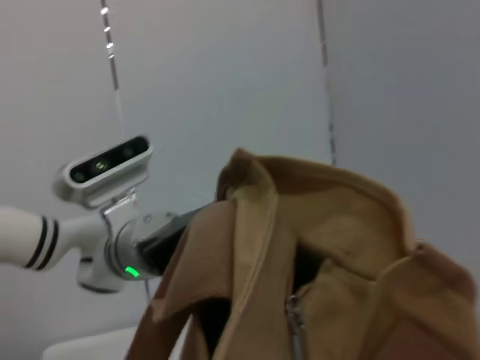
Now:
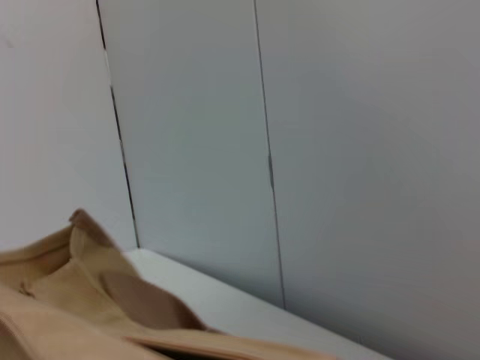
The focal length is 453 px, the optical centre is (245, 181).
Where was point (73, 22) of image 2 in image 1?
[302, 63]
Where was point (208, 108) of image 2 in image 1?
[442, 149]
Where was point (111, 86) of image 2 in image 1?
[330, 121]
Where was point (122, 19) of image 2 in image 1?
[349, 58]
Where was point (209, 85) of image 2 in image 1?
[445, 126]
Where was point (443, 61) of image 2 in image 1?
out of view
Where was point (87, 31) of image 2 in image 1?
[313, 71]
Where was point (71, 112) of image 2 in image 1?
[293, 146]
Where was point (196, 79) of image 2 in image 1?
[429, 119]
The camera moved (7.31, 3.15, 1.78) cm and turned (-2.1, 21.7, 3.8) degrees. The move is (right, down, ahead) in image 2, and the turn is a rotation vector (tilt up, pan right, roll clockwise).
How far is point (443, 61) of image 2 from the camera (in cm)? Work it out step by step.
In image 1: out of view, so can't triangulate
Depth by eye ≈ 43.9 cm
